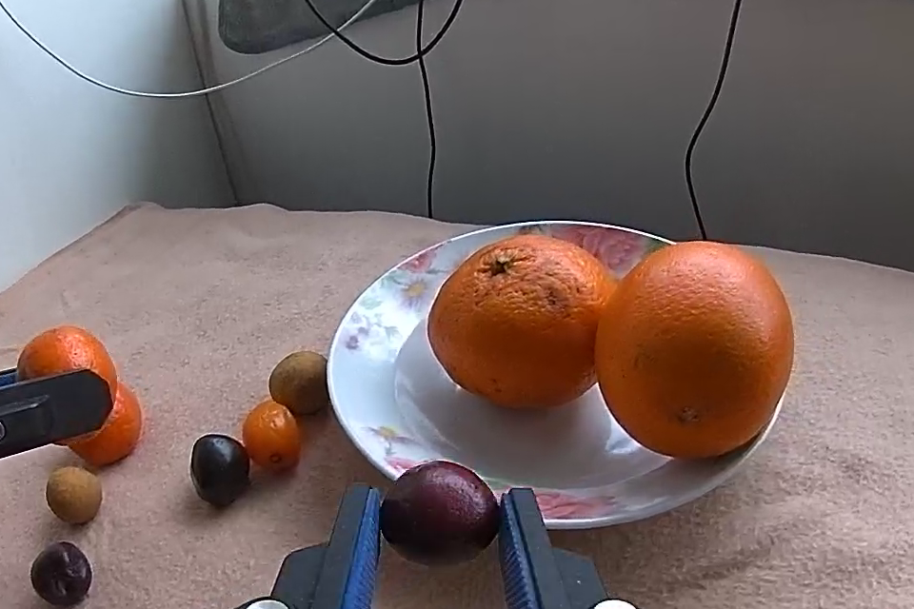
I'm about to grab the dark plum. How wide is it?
Maybe 23 mm.

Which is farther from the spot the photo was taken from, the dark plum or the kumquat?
The kumquat, I'd say.

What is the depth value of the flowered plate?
244 mm from the camera.

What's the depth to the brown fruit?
Somewhere near 240 mm.

